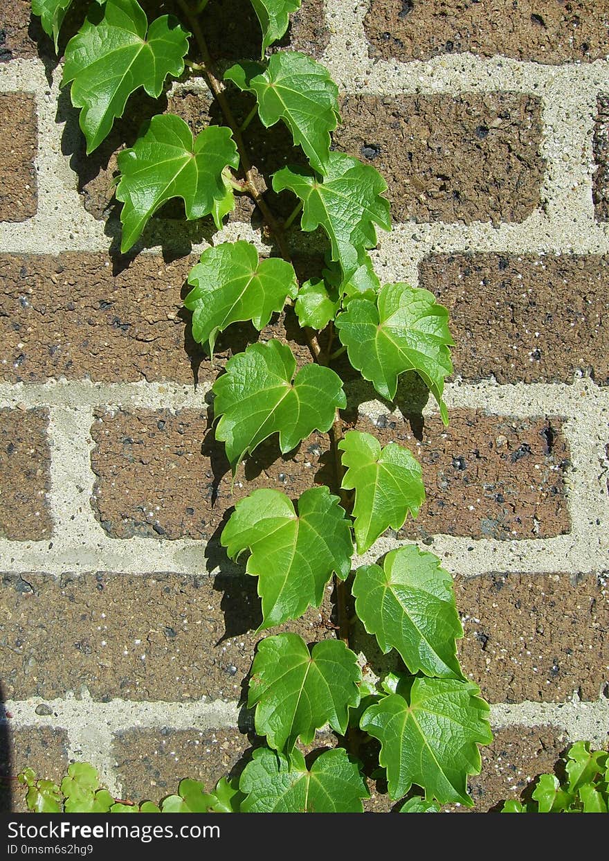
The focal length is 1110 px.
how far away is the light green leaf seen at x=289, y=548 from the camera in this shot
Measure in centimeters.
46.1 cm.
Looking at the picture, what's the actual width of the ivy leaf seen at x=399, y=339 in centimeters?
5.1 cm.
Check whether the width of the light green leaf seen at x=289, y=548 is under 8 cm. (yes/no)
Yes.
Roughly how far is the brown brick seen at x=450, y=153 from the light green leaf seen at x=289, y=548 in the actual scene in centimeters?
18.2 cm.
